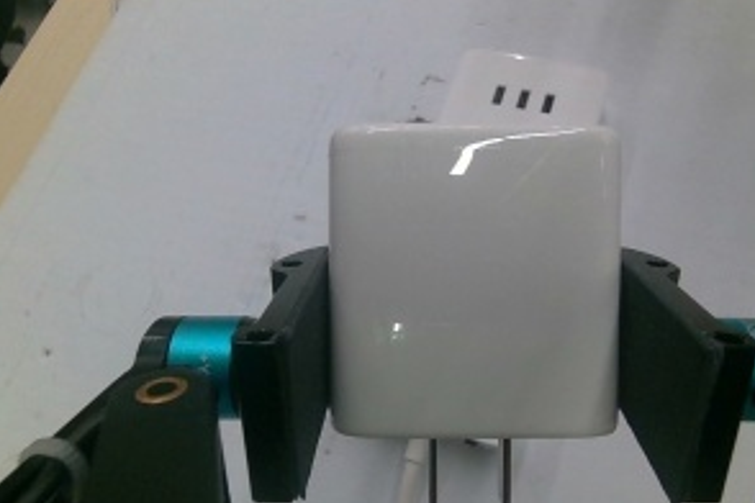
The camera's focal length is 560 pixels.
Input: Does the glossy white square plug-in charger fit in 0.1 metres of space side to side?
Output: Yes.
